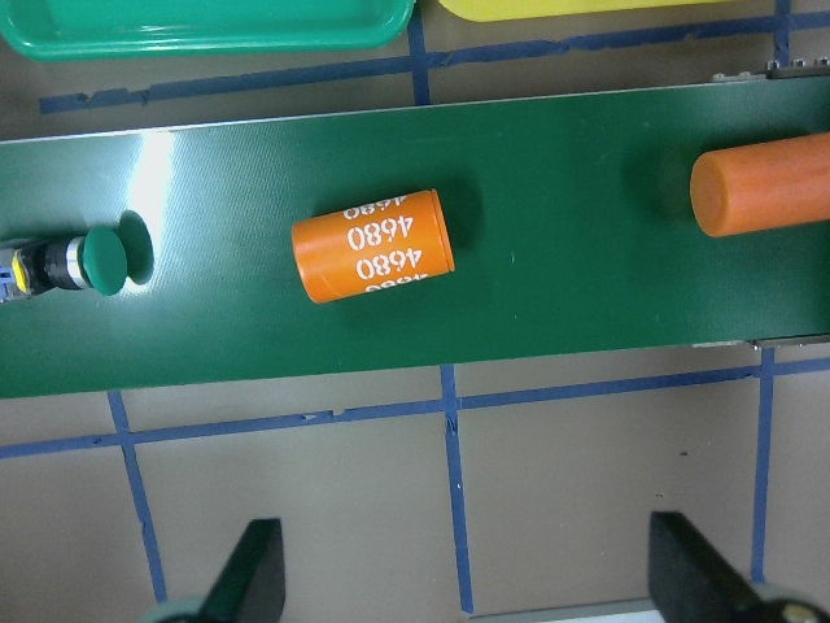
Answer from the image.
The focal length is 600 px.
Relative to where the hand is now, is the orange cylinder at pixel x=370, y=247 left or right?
left
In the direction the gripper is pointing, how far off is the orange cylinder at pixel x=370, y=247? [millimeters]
160
